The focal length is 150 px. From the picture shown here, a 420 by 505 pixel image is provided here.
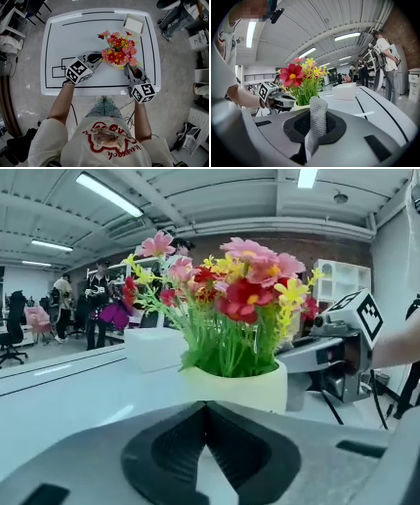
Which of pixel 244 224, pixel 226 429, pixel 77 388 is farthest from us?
pixel 244 224

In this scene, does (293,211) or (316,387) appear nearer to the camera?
(316,387)

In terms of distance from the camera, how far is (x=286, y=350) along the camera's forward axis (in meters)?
0.193

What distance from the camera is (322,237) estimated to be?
2.132 m

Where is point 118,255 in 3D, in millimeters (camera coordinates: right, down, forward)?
(-2730, -2433, 3595)

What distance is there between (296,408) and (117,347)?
1.610ft

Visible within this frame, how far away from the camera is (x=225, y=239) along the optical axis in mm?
2717

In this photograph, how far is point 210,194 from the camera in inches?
74.95

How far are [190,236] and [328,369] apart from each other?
3.449 m

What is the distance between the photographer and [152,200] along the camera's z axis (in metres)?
1.782

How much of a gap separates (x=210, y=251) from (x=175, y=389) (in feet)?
10.629

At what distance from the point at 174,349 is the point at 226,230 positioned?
3.098 m

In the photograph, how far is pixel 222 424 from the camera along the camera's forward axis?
8.3 centimetres

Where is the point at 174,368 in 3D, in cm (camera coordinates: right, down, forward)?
(-8.0, 7.0, 32.4)

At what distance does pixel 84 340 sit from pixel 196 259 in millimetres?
3456

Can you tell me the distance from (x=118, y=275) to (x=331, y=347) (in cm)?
419.2

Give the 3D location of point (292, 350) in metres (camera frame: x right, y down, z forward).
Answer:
(0.114, 0.019, 0.191)

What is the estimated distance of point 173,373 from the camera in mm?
297

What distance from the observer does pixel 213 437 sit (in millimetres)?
87

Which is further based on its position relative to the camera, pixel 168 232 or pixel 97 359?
pixel 168 232

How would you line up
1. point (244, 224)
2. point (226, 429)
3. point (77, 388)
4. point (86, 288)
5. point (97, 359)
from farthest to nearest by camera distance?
1. point (244, 224)
2. point (86, 288)
3. point (97, 359)
4. point (77, 388)
5. point (226, 429)

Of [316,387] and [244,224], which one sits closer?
[316,387]

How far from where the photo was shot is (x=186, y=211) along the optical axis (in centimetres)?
243.5
